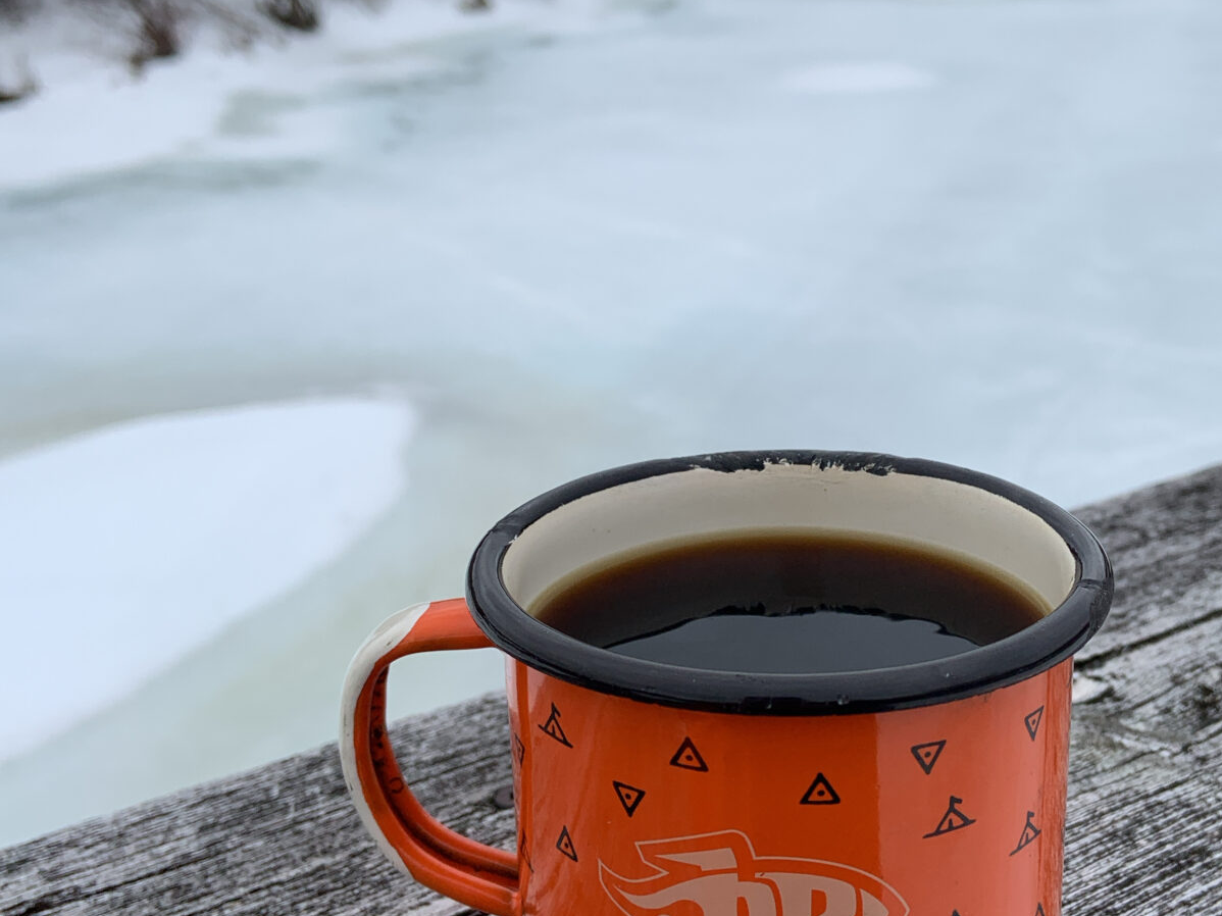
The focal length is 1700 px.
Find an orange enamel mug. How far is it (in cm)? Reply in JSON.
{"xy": [764, 813], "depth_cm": 21.9}
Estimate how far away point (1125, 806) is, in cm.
33.8
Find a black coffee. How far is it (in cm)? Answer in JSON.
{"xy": [790, 604], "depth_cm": 27.0}
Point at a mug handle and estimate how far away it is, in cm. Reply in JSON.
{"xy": [387, 778], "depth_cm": 25.9}
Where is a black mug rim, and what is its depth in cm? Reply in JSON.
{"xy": [762, 684], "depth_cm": 21.0}
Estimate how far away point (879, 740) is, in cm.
21.6
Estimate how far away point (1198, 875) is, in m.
0.316
